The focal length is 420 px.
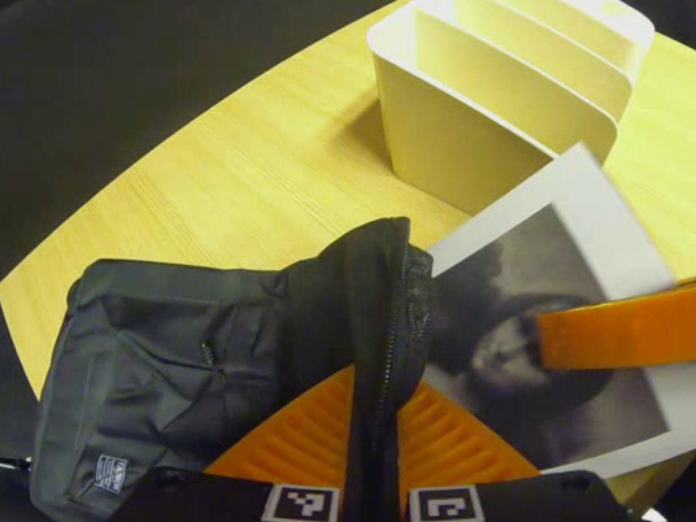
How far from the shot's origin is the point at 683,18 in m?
0.654

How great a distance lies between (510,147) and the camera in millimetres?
286

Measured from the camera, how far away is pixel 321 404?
119 mm

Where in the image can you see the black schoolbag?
(157, 372)

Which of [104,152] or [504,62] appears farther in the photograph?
[104,152]

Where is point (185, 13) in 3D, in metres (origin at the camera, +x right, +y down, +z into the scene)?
(-0.202, -0.328, 0.386)

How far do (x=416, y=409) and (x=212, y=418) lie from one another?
227 mm

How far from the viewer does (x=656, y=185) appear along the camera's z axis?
40.5cm

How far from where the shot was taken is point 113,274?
0.346 m

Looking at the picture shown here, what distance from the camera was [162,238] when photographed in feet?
1.556

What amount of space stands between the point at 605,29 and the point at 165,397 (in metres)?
0.622

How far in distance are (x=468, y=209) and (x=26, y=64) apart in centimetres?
50.9

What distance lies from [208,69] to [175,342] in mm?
419

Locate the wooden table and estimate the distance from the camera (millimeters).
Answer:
(261, 177), 492 millimeters

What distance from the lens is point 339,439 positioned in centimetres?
10.1

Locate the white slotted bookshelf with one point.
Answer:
[508,86]

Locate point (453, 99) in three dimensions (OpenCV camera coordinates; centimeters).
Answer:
(8.0, -13.7, 28.3)

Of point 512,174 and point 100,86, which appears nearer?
point 512,174

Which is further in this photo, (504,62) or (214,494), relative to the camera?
(504,62)

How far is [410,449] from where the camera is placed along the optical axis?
9.7 cm
